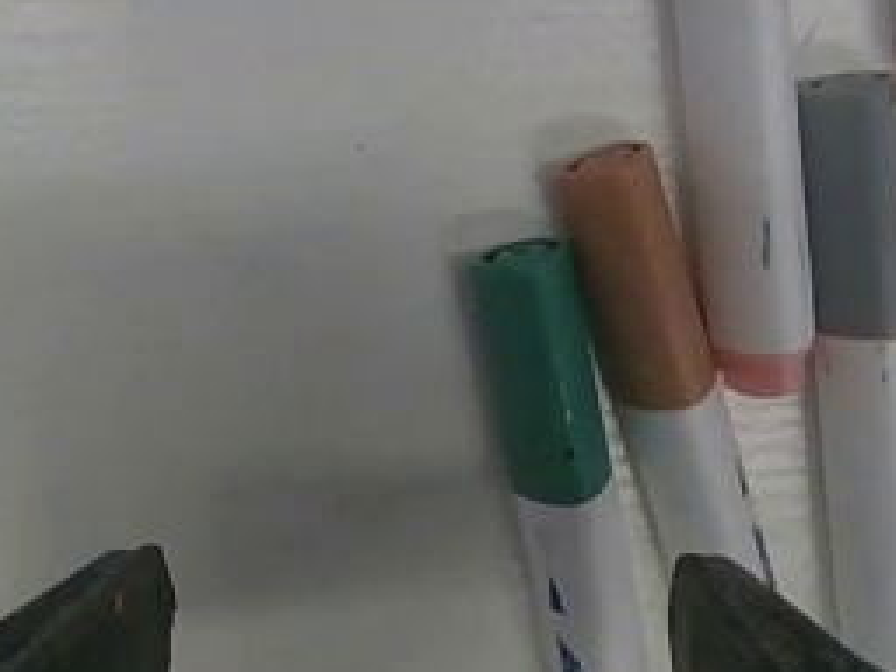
Find the distance between the grey cap located at (855, 162) and the brown cap located at (645, 313). -> The segment joining the grey cap located at (855, 162) and the brown cap located at (645, 313) has a length of 3.0 centimetres.
The green cap located at (526, 302) width? -> For the green cap located at (526, 302), the width is 1.2 centimetres.
Along whichever side is longest, how long is the brown cap located at (645, 313)? -> Measured along its longest side, the brown cap located at (645, 313) is about 3.2 centimetres.
At what distance from the camera does the grey cap located at (855, 162) appear? -> The grey cap located at (855, 162) lies at roughly 15.8 centimetres from the camera.
Let's figure out how wide the brown cap located at (645, 313) is. -> The true width of the brown cap located at (645, 313) is 1.2 centimetres.
Longest visible extent of the green cap located at (526, 302)? -> The longest side of the green cap located at (526, 302) is approximately 3.3 centimetres.
